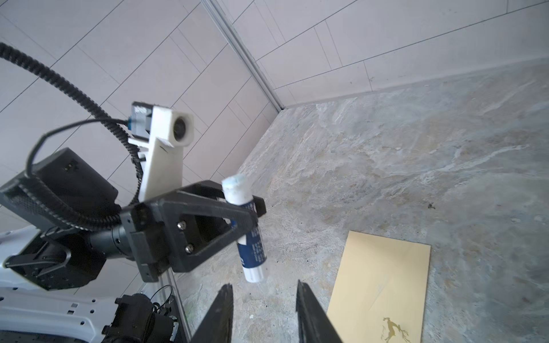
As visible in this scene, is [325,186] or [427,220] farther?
[325,186]

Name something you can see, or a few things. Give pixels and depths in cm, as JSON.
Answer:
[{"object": "uncapped blue-and-white glue stick", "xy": [248, 237], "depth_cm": 17.1}]

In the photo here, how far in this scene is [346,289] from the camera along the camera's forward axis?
0.292 metres

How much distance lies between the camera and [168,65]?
0.634m

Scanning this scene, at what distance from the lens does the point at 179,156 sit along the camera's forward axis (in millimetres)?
205

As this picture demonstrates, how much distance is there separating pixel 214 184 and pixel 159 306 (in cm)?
51.6

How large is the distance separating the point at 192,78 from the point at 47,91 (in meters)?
0.378

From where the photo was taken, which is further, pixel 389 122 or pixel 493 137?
pixel 389 122

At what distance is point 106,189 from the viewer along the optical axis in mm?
206

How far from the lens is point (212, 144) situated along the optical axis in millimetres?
759

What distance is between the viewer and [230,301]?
0.266 feet

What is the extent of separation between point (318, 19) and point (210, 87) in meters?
0.408

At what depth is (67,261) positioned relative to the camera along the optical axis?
0.207 m

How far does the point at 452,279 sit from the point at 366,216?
13.0 centimetres

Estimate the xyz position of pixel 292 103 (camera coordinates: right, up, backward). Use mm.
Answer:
(118, 321, -811)

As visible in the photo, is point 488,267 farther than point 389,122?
No

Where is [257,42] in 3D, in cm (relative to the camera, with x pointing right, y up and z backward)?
(-2.5, 46.6, -67.1)

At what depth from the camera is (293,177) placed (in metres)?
0.520
